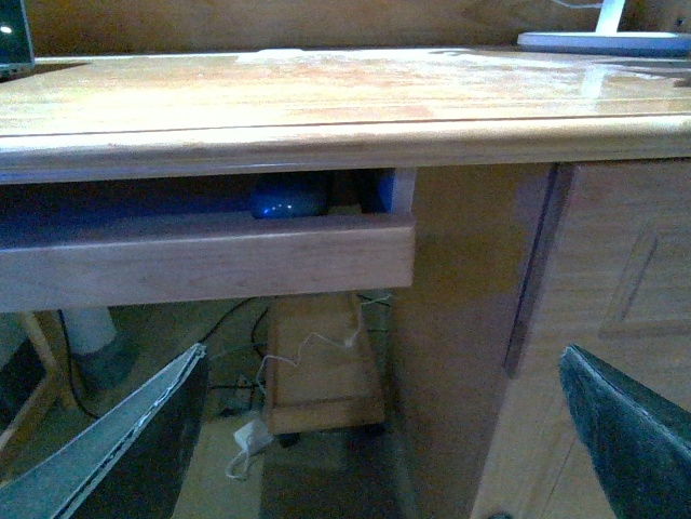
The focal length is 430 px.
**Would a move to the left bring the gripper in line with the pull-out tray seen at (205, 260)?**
yes

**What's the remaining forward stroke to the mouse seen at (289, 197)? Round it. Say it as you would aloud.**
nineteen centimetres

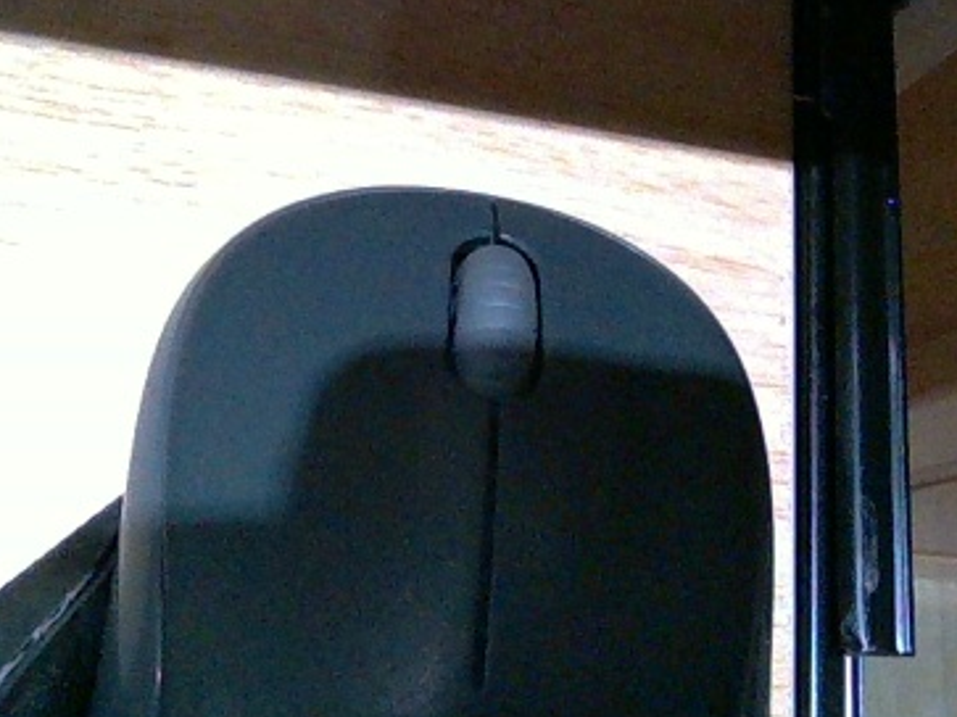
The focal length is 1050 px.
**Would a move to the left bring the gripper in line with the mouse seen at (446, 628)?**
yes

